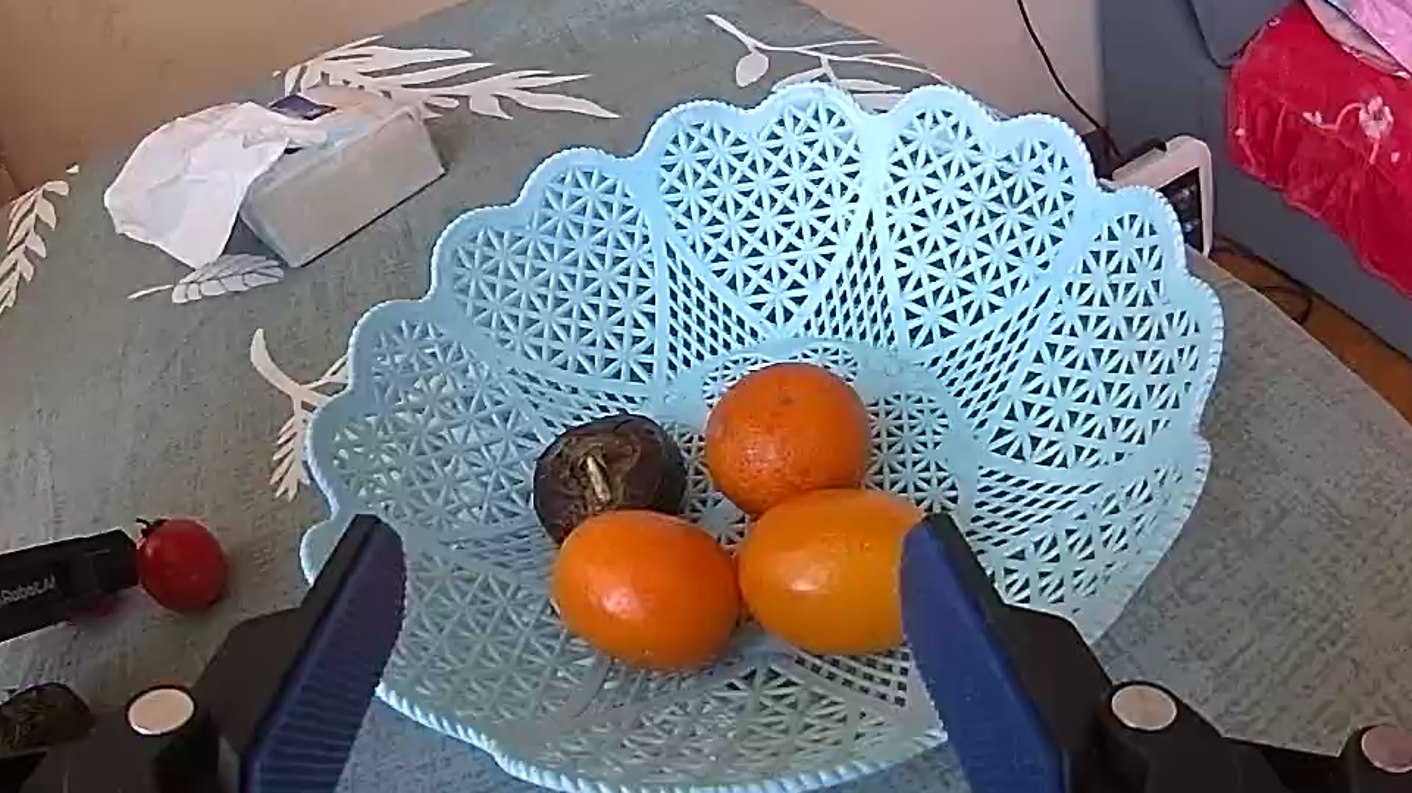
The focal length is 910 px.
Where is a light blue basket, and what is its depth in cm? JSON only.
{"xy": [1017, 316], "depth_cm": 23.0}
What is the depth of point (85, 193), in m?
0.53
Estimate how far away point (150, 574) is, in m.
0.24
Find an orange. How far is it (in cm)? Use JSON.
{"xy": [641, 588], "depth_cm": 18.1}
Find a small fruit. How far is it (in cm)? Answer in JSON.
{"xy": [820, 561], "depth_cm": 17.5}
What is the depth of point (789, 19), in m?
0.48
